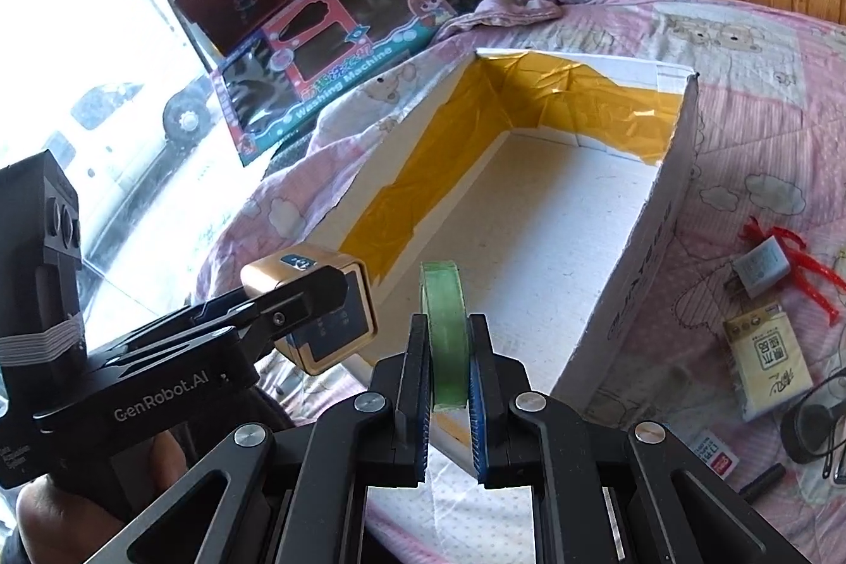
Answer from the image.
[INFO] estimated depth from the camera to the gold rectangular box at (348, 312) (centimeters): 17.8
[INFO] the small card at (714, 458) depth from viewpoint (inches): 7.1
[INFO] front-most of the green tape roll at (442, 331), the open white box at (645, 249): green tape roll
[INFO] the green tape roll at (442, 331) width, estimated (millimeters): 11
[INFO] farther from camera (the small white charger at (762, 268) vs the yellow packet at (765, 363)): small white charger
